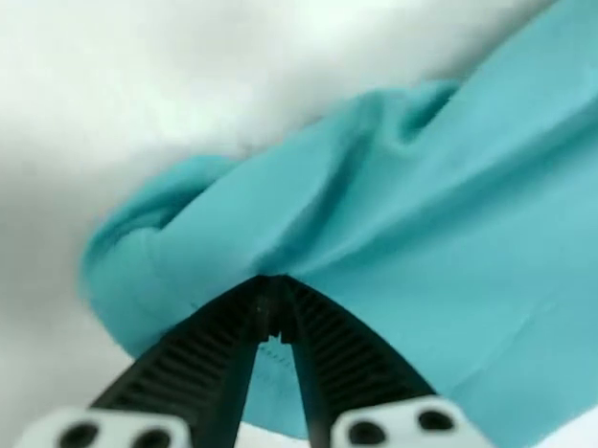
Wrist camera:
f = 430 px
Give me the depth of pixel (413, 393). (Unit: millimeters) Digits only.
85

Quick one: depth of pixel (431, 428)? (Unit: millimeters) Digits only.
79

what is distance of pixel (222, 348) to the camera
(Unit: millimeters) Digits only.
98

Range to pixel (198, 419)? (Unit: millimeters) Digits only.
79

